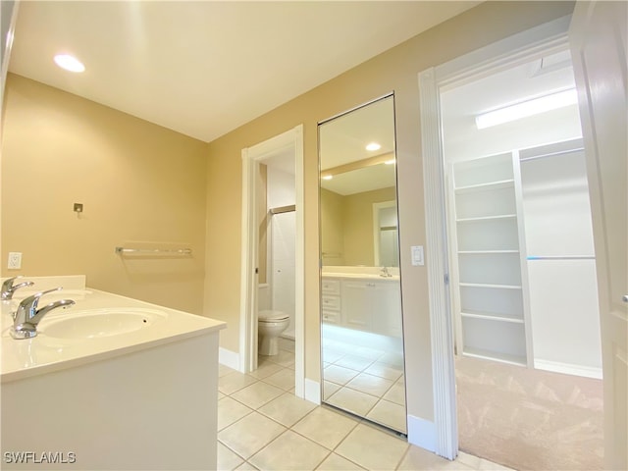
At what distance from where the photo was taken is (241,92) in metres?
2.09

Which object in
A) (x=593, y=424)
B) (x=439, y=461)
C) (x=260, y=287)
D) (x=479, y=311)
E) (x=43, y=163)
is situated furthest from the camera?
(x=260, y=287)

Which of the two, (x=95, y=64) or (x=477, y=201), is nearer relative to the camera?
(x=95, y=64)

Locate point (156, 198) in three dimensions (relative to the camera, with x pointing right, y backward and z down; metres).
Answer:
(-1.55, -2.51, -0.36)

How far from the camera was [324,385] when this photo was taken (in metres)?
1.87

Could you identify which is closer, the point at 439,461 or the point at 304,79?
the point at 439,461

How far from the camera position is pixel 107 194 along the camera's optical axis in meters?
2.21

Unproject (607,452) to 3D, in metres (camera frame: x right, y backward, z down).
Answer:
(1.13, -0.98, 0.84)

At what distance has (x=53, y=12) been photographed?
4.54 feet

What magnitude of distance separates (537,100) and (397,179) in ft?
5.26

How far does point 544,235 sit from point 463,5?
221 centimetres

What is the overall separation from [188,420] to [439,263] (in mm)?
1325

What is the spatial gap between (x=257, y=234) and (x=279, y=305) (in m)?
1.45

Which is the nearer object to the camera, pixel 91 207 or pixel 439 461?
pixel 439 461

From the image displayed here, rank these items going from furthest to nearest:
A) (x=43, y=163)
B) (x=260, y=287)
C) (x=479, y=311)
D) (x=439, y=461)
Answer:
(x=260, y=287), (x=479, y=311), (x=43, y=163), (x=439, y=461)

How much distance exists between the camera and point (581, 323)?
7.56 ft

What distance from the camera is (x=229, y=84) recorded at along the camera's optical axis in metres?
2.00

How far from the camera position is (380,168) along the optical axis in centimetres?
190

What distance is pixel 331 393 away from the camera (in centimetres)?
185

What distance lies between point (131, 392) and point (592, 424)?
2468mm

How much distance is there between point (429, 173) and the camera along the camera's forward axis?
146 centimetres

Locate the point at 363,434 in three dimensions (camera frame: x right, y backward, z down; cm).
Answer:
(29, -152, 118)

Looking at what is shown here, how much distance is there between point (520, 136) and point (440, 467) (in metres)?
2.92
